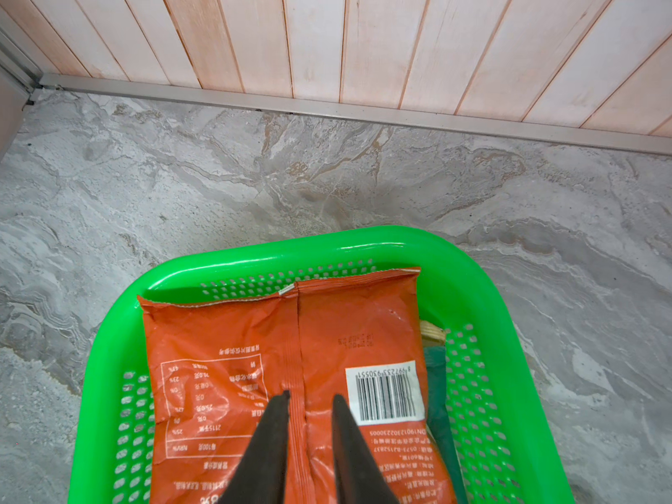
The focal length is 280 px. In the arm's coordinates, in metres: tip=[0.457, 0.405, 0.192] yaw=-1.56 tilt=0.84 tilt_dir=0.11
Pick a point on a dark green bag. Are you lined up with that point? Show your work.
Dark green bag: pixel (437, 392)
Where the gripper would land if it went straight down: (326, 389)
Error right in the picture: about 0.079 m
Error up in the picture: about -0.003 m
Picture right, in the arm's axes = (cos(yaw), sin(yaw)) = (cos(-1.56), sin(-1.56)) = (0.011, -1.000)
Picture up, in the arm's axes = (-sin(yaw), cos(yaw)) = (1.000, 0.011)
Move = error right * picture right + error up * picture up = 0.079 * (0.011, -1.000) + (-0.003) * (1.000, 0.011) = (-0.002, -0.079) m
Target = tip + move = (0.457, 0.405) + (-0.002, -0.079) = (0.455, 0.326) m
Distance to move = sqrt((-0.002)^2 + (-0.079)^2) = 0.079 m
Lined up (within 0.02 m)? 0.079 >= 0.02, so no
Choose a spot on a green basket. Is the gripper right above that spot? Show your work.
Green basket: pixel (271, 258)
Where the gripper would land if it went straight down: (326, 389)
Error right in the picture: about -0.037 m
Error up in the picture: about 0.078 m
Picture right, in the arm's axes = (cos(yaw), sin(yaw)) = (cos(-1.56), sin(-1.56)) = (0.011, -1.000)
Picture up, in the arm's axes = (-sin(yaw), cos(yaw)) = (1.000, 0.011)
Move = error right * picture right + error up * picture up = -0.037 * (0.011, -1.000) + 0.078 * (1.000, 0.011) = (0.078, 0.038) m
Target = tip + move = (0.457, 0.405) + (0.078, 0.038) = (0.535, 0.443) m
Distance to move = sqrt(0.078^2 + 0.038^2) = 0.087 m
Lined up (within 0.02 m)? 0.087 >= 0.02, so no
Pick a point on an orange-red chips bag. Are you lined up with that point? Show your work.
Orange-red chips bag: pixel (271, 339)
Where the gripper would land if it went straight down: (326, 389)
Error right in the picture: about -0.036 m
Error up in the picture: about 0.027 m
Picture right, in the arm's axes = (cos(yaw), sin(yaw)) = (cos(-1.56), sin(-1.56)) = (0.011, -1.000)
Picture up, in the arm's axes = (-sin(yaw), cos(yaw)) = (1.000, 0.011)
Move = error right * picture right + error up * picture up = -0.036 * (0.011, -1.000) + 0.027 * (1.000, 0.011) = (0.027, 0.036) m
Target = tip + move = (0.457, 0.405) + (0.027, 0.036) = (0.484, 0.441) m
Distance to move = sqrt(0.027^2 + 0.036^2) = 0.045 m
Lined up (within 0.02 m)? 0.045 >= 0.02, so no
